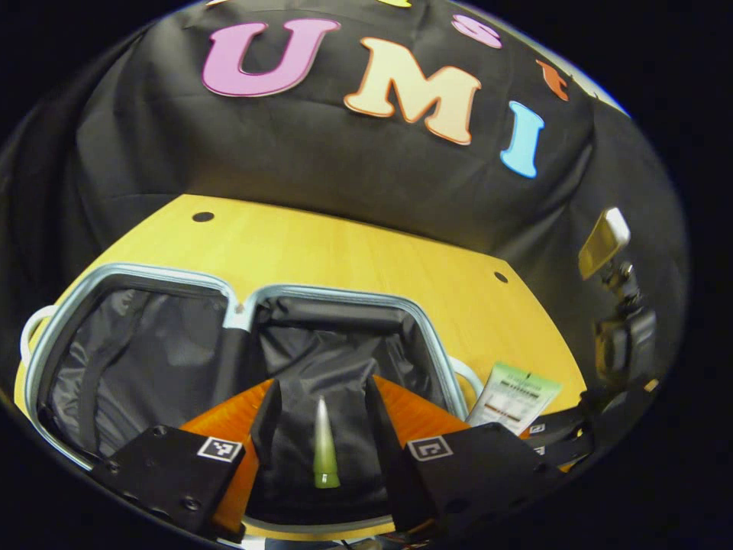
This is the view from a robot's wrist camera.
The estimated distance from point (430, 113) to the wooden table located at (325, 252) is 18.8 in.
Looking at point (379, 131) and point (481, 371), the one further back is point (379, 131).
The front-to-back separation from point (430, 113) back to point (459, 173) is 5.3 in.
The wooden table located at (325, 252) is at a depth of 20.0 in.
